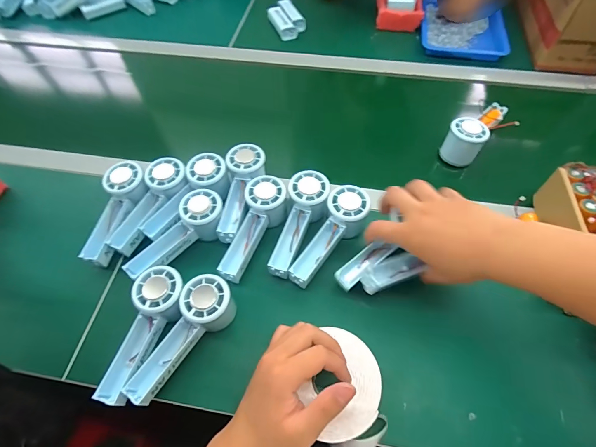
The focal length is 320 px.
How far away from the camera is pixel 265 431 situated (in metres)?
0.291

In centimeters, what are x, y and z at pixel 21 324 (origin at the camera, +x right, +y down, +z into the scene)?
(-50.7, 18.6, 59.1)

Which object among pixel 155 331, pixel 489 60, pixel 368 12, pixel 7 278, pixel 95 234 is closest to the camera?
pixel 155 331

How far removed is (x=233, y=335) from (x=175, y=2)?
900 mm

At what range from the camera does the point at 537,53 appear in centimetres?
67.0

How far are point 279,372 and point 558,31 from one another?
77.5 centimetres

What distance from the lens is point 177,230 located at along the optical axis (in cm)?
44.8

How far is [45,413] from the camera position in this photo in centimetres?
50.3

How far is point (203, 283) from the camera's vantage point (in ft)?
1.253

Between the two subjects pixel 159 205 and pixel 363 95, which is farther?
pixel 363 95

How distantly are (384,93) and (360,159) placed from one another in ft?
0.761

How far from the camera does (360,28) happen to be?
91.3 centimetres

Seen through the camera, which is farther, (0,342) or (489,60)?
(489,60)

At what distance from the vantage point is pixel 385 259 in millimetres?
411

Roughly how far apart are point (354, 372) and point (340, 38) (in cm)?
90.4

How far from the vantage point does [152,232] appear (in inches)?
17.77

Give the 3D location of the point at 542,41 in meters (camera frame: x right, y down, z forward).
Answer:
(0.497, -0.370, 0.657)

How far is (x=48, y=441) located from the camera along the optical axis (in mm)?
514

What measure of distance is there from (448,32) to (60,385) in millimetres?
1026

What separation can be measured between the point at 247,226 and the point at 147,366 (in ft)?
0.669

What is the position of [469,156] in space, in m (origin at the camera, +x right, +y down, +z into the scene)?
(0.275, -0.106, 0.516)

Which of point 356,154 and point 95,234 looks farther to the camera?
point 356,154

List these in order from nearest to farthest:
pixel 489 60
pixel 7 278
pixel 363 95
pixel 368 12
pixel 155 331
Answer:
pixel 155 331 → pixel 7 278 → pixel 489 60 → pixel 368 12 → pixel 363 95
